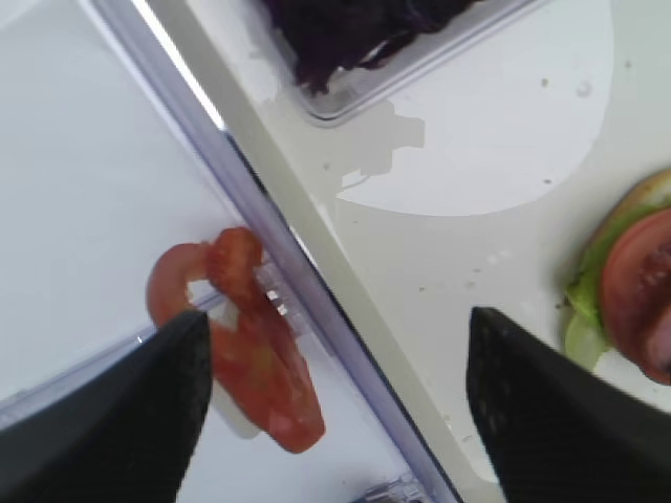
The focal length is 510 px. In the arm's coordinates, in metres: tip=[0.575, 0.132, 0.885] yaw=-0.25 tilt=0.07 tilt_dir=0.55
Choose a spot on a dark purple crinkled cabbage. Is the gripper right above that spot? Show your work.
Dark purple crinkled cabbage: pixel (331, 36)
Spot straight below the gripper: (326, 218)
Error right in the picture ≈ 0.001 m
Error up in the picture ≈ 0.070 m
Picture right, in the arm's axes = (cos(yaw), sin(yaw)) = (cos(-0.25), sin(-0.25)) = (0.969, -0.247)
Picture up, in the arm's axes = (-sin(yaw), cos(yaw)) = (0.247, 0.969)
Move = error right × picture right + error up × picture up = 0.001 × (0.969, -0.247) + 0.070 × (0.247, 0.969) = (0.018, 0.068) m
Goal = tip + move = (0.575, 0.132) + (0.018, 0.068) = (0.593, 0.200) m
Length of the move = √(0.018² + 0.068²) = 0.070 m
Lined up (within 0.02 m)? 0.070 ≥ 0.02, so no
